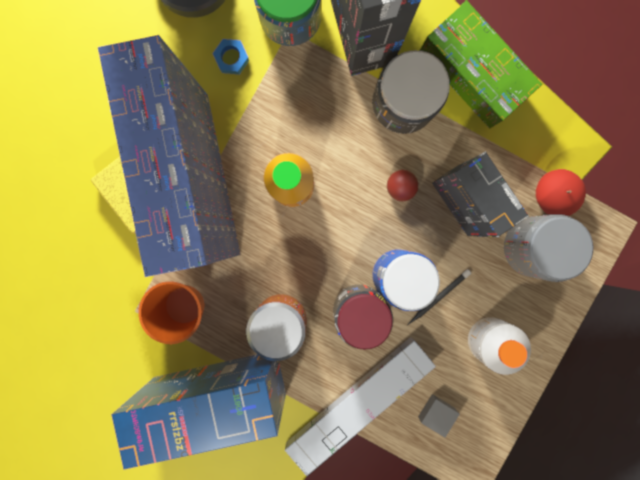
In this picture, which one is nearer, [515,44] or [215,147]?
[215,147]

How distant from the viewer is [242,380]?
812 mm

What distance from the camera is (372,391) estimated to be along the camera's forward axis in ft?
3.110

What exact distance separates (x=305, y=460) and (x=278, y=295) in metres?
0.205

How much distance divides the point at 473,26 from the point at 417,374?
16.64 inches

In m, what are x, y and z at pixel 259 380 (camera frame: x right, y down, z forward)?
(-0.062, 0.144, 0.789)

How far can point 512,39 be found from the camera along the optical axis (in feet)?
5.867

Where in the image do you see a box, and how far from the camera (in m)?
[480,65], 0.907 m

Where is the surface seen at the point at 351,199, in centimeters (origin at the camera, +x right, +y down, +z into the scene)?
(4.0, -5.2, 98.3)

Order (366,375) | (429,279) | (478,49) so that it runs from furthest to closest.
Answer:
(366,375) → (478,49) → (429,279)

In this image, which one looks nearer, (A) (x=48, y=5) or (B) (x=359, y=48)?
(B) (x=359, y=48)

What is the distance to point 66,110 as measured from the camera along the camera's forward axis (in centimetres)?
98.2

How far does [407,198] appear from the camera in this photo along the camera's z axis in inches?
37.51

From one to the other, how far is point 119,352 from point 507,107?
568 mm

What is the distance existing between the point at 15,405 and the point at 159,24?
1.705ft

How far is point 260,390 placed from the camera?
781 mm

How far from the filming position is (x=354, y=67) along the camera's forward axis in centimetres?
93.1

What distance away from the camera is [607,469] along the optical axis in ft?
3.665
